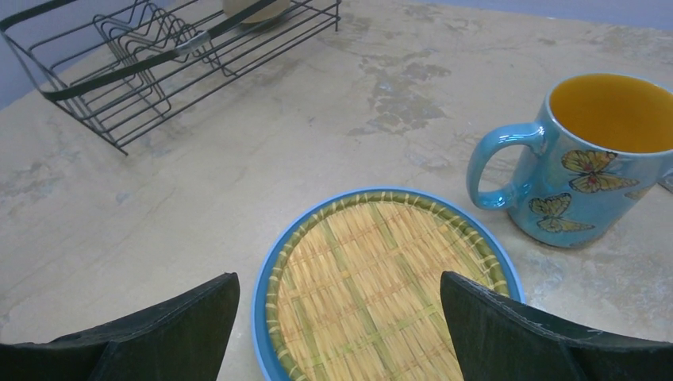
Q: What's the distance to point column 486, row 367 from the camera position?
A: 9.9 cm, roughly.
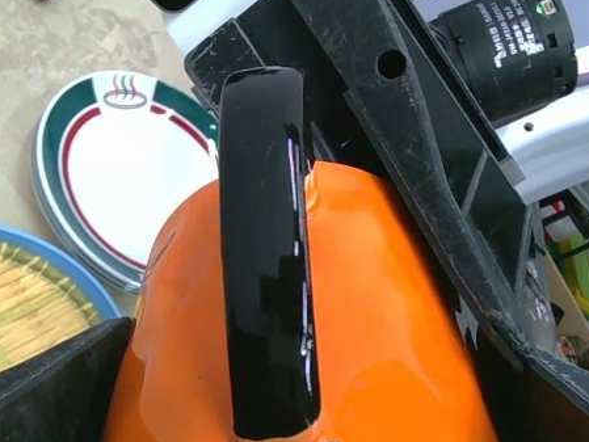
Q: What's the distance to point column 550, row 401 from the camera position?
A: 9.6 cm, roughly.
